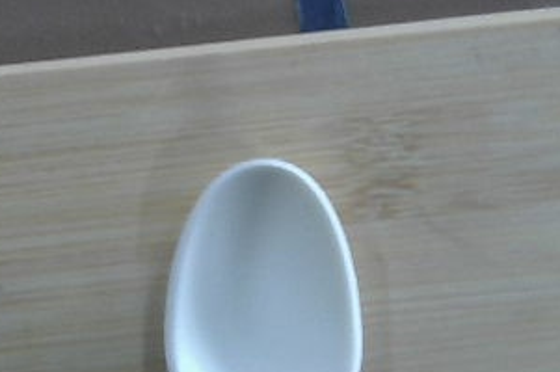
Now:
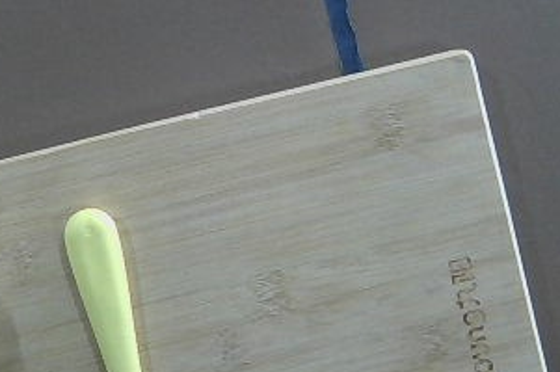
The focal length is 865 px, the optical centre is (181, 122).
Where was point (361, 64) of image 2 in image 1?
[343, 16]
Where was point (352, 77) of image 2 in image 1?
[316, 37]
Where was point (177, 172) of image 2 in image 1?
out of view
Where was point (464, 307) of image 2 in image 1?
out of view
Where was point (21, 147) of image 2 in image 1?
out of view
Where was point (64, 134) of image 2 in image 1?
out of view
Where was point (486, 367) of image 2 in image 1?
out of view
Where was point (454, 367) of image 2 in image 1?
out of view
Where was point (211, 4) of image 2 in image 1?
out of view
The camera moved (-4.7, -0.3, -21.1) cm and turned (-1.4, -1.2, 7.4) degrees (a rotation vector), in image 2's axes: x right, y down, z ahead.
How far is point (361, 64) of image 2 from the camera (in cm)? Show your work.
Match in image 1: (343, 16)
Lens distortion: small
Without the rotation = (343, 16) rotated by (1.4, 1.2, -7.4) degrees = (346, -27)
Shift in y = -27 - 64 = -91 px
Pixels from centre = -27 - 122 = -149 px
Depth = (focal length × move down - pixels from centre × move ahead) / shift = (865 × (-0.3) - (-149) × (-21.1)) / (-91) = (-259.5 - 3143.9) / (-91) = -3403.4 / (-91) = 37.4 cm
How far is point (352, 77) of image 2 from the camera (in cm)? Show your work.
Match in image 1: (316, 37)
Lens distortion: small
Without the rotation = (316, 37) rotated by (1.4, 1.2, -7.4) degrees = (321, -3)
Shift in y = -3 - 77 = -80 px
Pixels from centre = -3 - 122 = -125 px
Depth = (focal length × move down - pixels from centre × move ahead) / shift = (865 × (-0.3) - (-125) × (-21.1)) / (-80) = (-259.5 - 2637.5) / (-80) = -2897 / (-80) = 36.2 cm
